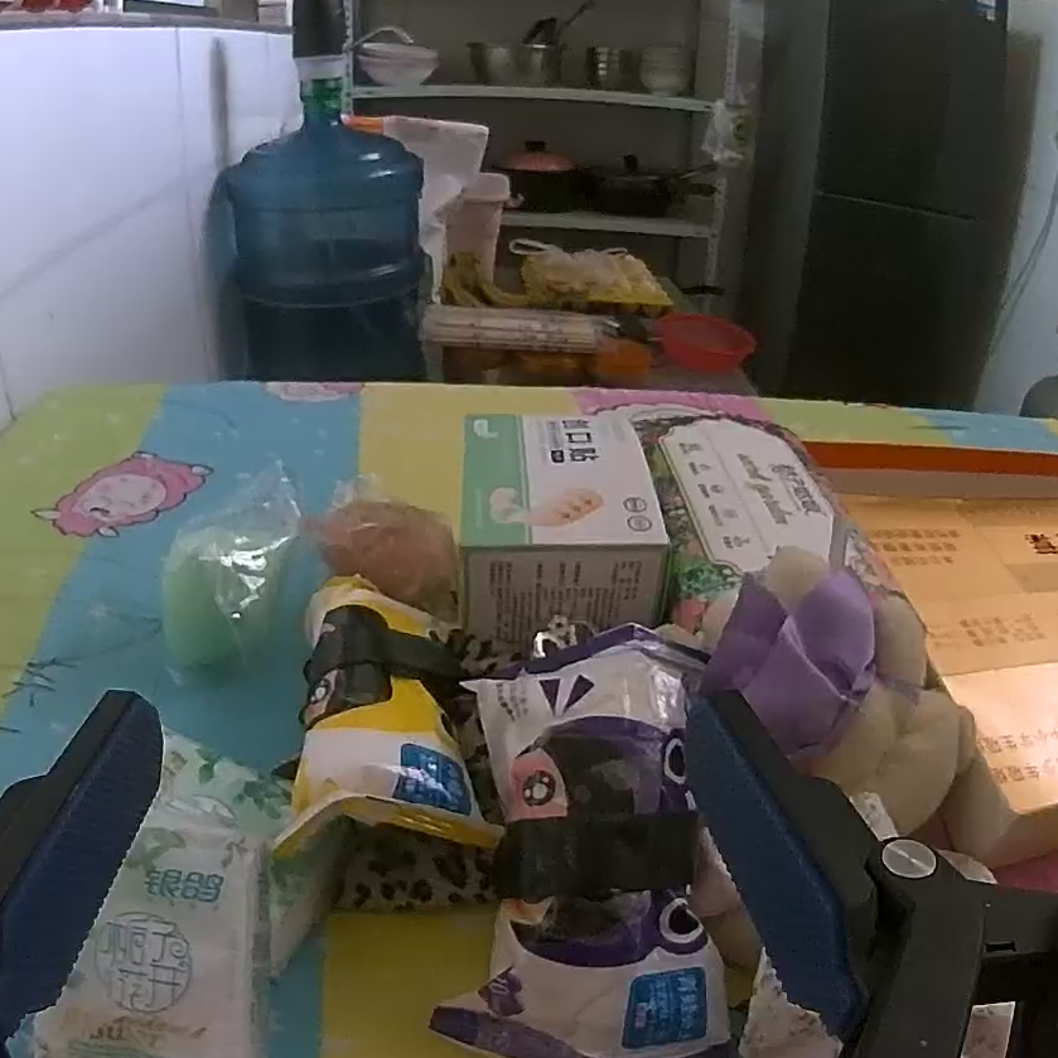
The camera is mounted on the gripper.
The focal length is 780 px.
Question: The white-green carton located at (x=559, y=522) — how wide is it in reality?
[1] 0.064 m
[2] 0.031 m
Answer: 1

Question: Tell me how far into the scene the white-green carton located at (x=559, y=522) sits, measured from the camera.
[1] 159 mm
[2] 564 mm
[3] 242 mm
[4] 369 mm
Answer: 3

